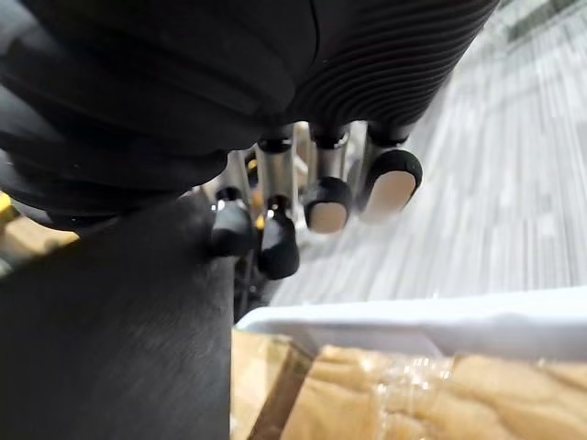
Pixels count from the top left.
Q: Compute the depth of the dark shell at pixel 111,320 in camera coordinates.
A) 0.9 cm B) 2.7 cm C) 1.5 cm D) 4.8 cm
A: D) 4.8 cm
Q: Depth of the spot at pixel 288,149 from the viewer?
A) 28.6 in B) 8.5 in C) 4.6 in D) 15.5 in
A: C) 4.6 in
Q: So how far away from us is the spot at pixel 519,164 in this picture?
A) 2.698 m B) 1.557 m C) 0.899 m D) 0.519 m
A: C) 0.899 m
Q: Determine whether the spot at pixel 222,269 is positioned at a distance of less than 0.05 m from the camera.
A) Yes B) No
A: B) No
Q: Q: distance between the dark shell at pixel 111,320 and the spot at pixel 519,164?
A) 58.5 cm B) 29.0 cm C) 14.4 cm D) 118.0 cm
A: D) 118.0 cm
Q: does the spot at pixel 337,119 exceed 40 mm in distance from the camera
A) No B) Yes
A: B) Yes
